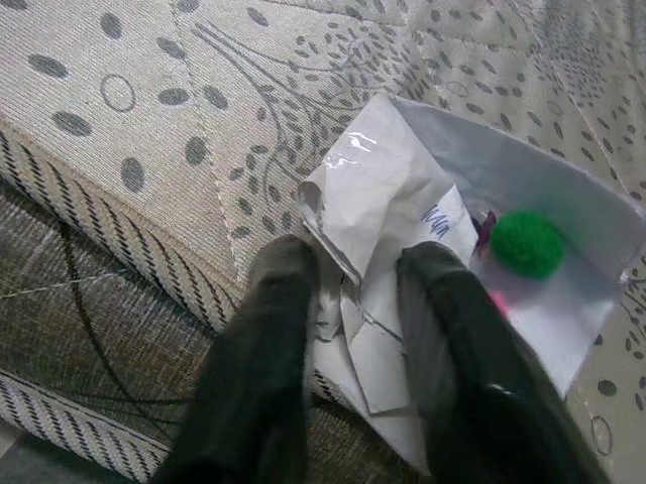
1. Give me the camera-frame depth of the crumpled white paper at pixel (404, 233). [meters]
roughly 0.11 m
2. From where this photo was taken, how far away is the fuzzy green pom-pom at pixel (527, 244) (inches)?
roughly 4 in
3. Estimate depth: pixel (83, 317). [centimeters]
roughly 9 cm
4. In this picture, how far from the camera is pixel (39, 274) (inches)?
roughly 3 in
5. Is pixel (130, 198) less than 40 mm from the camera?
no
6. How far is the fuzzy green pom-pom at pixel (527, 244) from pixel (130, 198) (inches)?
roughly 4 in
